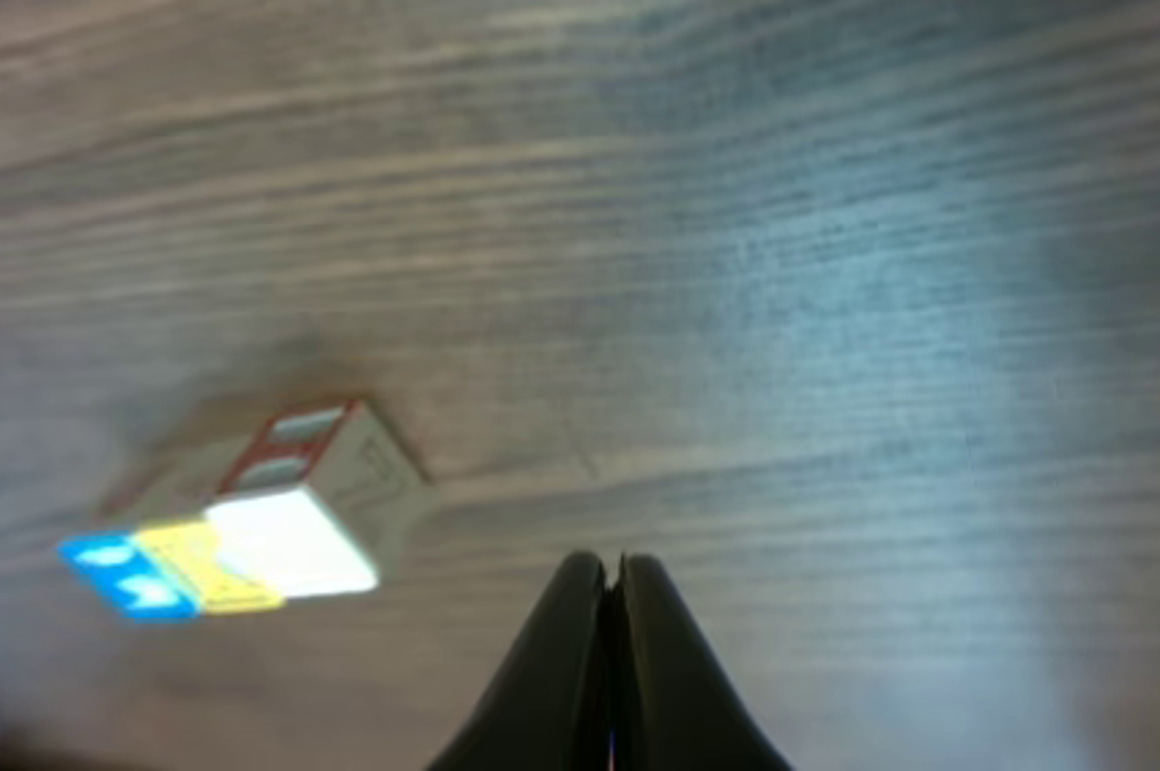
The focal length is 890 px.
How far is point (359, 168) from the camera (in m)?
0.168
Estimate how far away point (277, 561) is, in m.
0.201
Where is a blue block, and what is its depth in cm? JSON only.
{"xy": [108, 561], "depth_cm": 22.2}
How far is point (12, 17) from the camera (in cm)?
16.8
